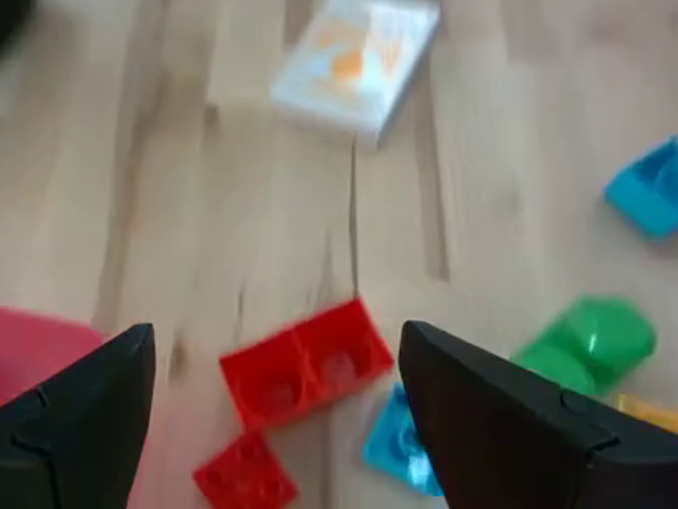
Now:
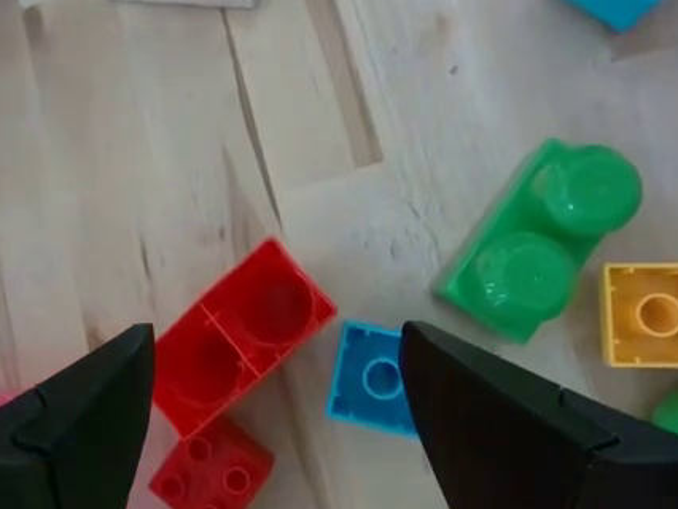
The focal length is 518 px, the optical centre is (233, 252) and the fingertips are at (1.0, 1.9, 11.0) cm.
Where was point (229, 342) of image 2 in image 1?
[299, 366]
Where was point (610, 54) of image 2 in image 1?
[646, 255]
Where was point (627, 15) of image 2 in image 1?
[663, 225]
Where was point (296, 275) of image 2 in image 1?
[367, 329]
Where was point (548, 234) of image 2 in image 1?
[578, 359]
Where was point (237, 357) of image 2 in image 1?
[301, 382]
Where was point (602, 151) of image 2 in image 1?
[622, 304]
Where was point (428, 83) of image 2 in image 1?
[498, 236]
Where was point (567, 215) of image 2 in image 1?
[593, 344]
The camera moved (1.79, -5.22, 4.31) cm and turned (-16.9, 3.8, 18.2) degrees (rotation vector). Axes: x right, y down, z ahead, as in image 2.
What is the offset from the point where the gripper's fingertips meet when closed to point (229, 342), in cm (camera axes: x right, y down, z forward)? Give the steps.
Same point in image 1: (299, 366)
Lens distortion: small
With the camera's turn undone = (299, 366) rotated by (16.9, -3.8, -18.2) degrees = (272, 193)
Shift in y = 193 - 342 = -149 px
Pixels from centre = 193 - 252 = -59 px
Depth = (focal length * move down - pixels from centre * move ahead) / shift = (518 * (-5.22) - (-59) * 4.31) / (-149) = (-2703.96 - (-254.29)) / (-149) = -2449.67 / (-149) = 16.4 cm
Right of the camera = (x - centre x) * depth / focal length = (229 - 233) * 16.4 / 518 = -0.1 cm
Down from the camera = (y - centre y) * depth / focal length = (342 - 252) * 16.4 / 518 = 2.8 cm
From the fingertips = (right, down, depth) - fingertips = (-0.1, 2.8, 16.4) - (1.0, 1.9, 11.0) = (-1.1, 0.9, 5.4) cm
Would closing now pinch that exact spot? no
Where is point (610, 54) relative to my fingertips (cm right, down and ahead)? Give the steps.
Same point in image 1: (646, 255)
Lens distortion: small
With the camera's turn undone = (646, 255) rotated by (16.9, -3.8, -18.2) degrees = (578, -27)
Shift in y = -27 - 54 = -81 px
Pixels from centre = -27 - 252 = -279 px
Depth = (focal length * move down - pixels from centre * move ahead) / shift = (518 * (-5.22) - (-279) * 4.31) / (-81) = (-2703.96 - (-1202.49)) / (-81) = -1501.47 / (-81) = 18.5 cm
Right of the camera: about 13.7 cm
Down from the camera: about -7.2 cm
From the fingertips = (right, down, depth) - fingertips = (13.7, -7.2, 18.5) - (1.0, 1.9, 11.0) = (12.7, -9.1, 7.5) cm
Would closing now pinch that exact spot? no
